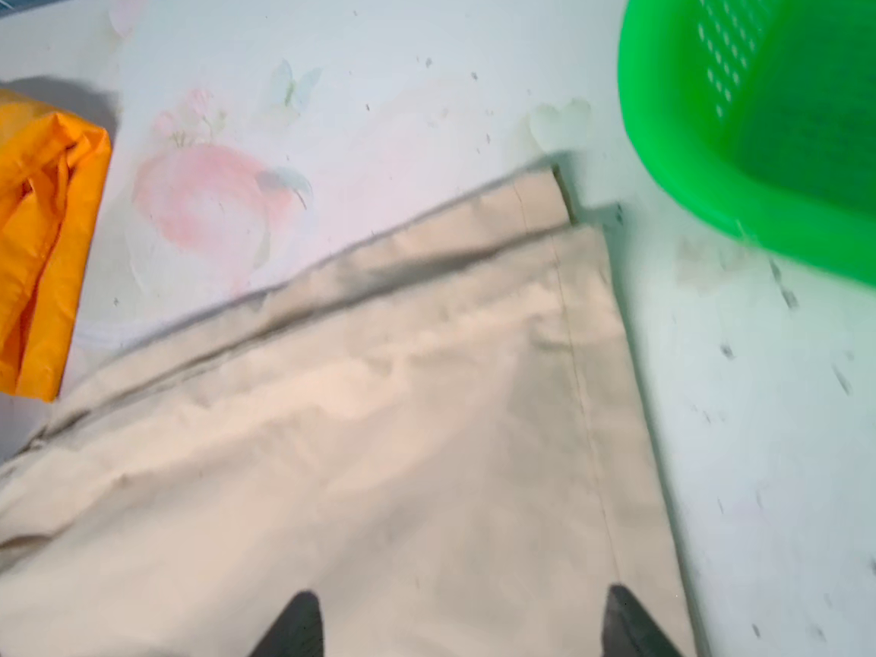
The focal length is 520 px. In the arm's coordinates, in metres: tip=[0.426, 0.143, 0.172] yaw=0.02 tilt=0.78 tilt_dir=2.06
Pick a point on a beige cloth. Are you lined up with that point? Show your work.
Beige cloth: pixel (382, 439)
Going straight down, the gripper lands at: (587, 503)
Offset right in the image ≈ -0.109 m
Offset up in the image ≈ 0.026 m
Image right, in the arm's axes = (cos(yaw), sin(yaw)) = (cos(0.02), sin(0.02)) = (1.000, 0.020)
Image up, in the arm's axes = (-sin(yaw), cos(yaw)) = (-0.020, 1.000)
Move = offset right · image right + offset up · image up = -0.109 · (1.000, 0.020) + 0.026 · (-0.020, 1.000) = (-0.110, 0.024) m
New position = tip + move = (0.426, 0.143) + (-0.110, 0.024) = (0.316, 0.167) m
Distance to move = √((-0.110)² + 0.024²) = 0.113 m
Lined up (within 0.02 m)? 0.113 ≥ 0.02, so no
